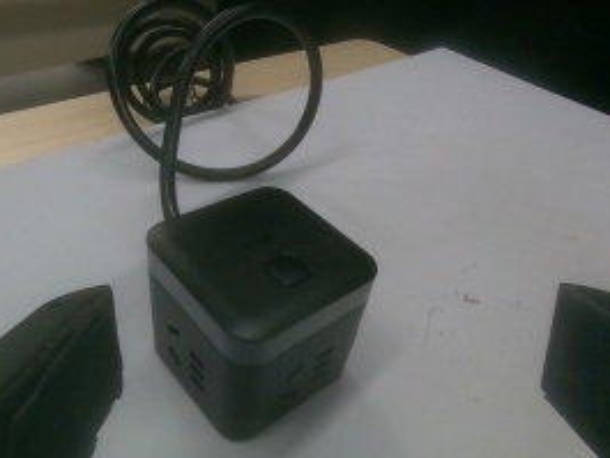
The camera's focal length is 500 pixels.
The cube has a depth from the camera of 14.5 cm.
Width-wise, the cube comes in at 7.9 cm.
